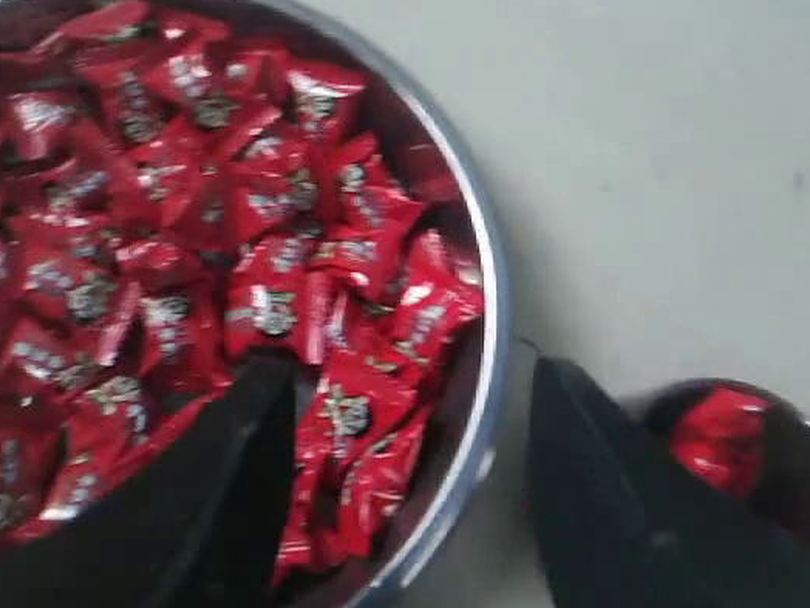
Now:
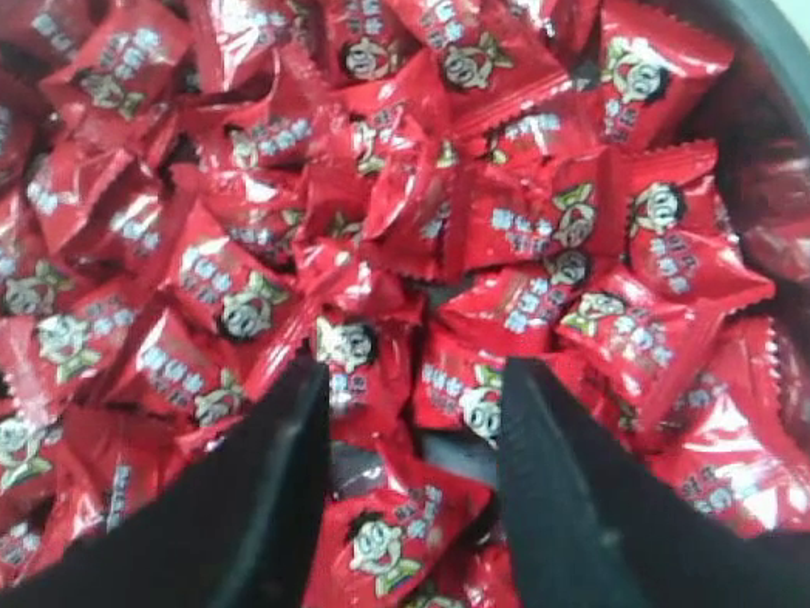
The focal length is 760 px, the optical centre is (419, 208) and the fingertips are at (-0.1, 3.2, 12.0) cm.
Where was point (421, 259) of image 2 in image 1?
[207, 237]
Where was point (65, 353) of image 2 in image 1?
out of view
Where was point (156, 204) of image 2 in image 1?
out of view
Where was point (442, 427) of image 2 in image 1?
[248, 345]
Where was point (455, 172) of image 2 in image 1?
[217, 175]
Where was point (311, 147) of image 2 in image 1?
[111, 187]
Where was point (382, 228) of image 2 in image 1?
[175, 218]
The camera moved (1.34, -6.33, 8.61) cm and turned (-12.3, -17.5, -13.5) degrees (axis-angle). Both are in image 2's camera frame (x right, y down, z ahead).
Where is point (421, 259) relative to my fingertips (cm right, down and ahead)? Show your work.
Match in image 1: (207, 237)
Lens distortion: small
Corrected for the turn = (207, 237) rotated by (12.3, 17.5, 13.5) degrees = (460, 52)
Shift in y = 52 - 259 = -207 px
Pixels from centre = 52 - 208 = -156 px
Depth = (focal length * move down - pixels from centre * move ahead) / shift = (760 * (-6.33) - (-156) * 8.61) / (-207) = (-4810.8 - (-1343.16)) / (-207) = -3467.64 / (-207) = 16.8 cm
Right of the camera = (x - centre x) * depth / focal length = (421 - 419) * 16.8 / 760 = 0.0 cm
Down from the camera = (y - centre y) * depth / focal length = (259 - 208) * 16.8 / 760 = 1.1 cm
Offset = (right, down, depth) - fingertips = (0.0, 1.1, 16.8) - (-0.1, 3.2, 12.0) = (0.1, -2.1, 4.8) cm
Would the fingertips close on that exact spot? no
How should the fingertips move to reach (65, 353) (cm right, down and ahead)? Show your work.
Match in image 1: out of view, so can't triangulate
Depth by eye ~ 17.0 cm
Right of the camera = (x - centre x) * depth / focal length = (65 - 419) * 17.0 / 760 = -7.9 cm
Down from the camera = (y - centre y) * depth / focal length = (353 - 208) * 17.0 / 760 = 3.2 cm
Offset = (right, down, depth) - fingertips = (-7.9, 3.2, 17.0) - (-0.1, 3.2, 12.0) = (-7.8, 0.0, 5.0) cm
Would the fingertips close on that exact spot? no
